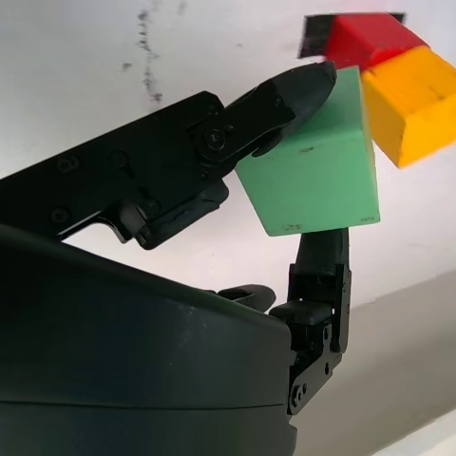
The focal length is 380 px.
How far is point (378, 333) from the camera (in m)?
1.045
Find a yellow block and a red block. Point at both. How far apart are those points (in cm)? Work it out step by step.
Yellow block: at (419, 99), depth ≈ 21.2 cm
Red block: at (364, 40), depth ≈ 23.2 cm
Gap in the image plane ≈ 5.1 cm
Depth gap = 23.2 − 21.2 = 2.0 cm
Straight-line distance = √(gap in the image plane² + depth gap²) = √(5.1² + 2.0²) = 5.5 cm
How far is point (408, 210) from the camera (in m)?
0.528
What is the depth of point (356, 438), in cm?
88.6
